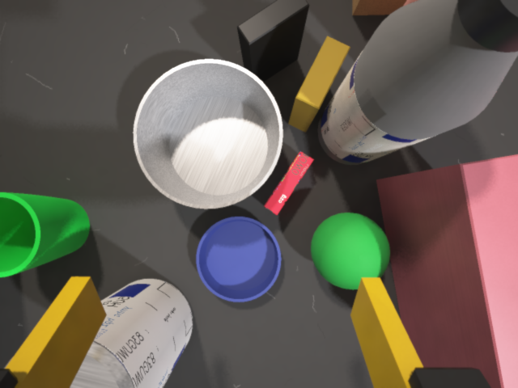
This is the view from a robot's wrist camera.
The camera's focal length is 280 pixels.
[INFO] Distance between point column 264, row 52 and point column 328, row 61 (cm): 4.6 centimeters
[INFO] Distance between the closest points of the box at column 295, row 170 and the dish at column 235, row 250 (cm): 1.3 centimeters
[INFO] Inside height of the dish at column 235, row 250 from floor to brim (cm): 1.4 centimeters
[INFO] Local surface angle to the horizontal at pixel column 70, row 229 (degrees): 85 deg
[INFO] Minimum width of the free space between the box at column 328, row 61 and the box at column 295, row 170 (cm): 2.2 centimeters
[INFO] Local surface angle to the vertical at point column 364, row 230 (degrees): 51 deg
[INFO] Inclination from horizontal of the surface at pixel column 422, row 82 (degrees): 64 deg
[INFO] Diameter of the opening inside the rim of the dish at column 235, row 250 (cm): 6.4 centimeters
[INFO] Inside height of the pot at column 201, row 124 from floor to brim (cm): 4.3 centimeters
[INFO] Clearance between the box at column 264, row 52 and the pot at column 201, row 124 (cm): 0.8 centimeters
